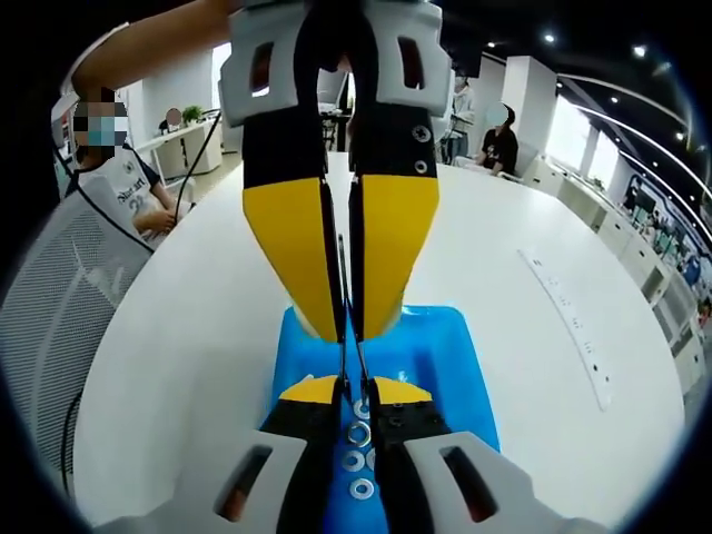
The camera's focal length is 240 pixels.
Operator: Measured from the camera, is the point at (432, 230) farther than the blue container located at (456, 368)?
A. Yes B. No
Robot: A
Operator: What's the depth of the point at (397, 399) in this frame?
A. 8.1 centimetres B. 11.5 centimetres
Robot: A
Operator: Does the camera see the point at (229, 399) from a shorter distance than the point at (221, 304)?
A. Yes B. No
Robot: A
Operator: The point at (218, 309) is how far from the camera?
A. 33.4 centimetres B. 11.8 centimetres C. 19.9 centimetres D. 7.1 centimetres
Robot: C
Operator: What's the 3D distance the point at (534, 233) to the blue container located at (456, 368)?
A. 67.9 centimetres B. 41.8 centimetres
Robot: B
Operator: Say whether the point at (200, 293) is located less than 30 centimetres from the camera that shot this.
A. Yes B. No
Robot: A
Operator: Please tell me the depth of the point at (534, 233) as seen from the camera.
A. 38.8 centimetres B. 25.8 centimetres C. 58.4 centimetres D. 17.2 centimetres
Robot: A
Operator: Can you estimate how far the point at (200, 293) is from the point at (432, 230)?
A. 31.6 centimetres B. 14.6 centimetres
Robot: A
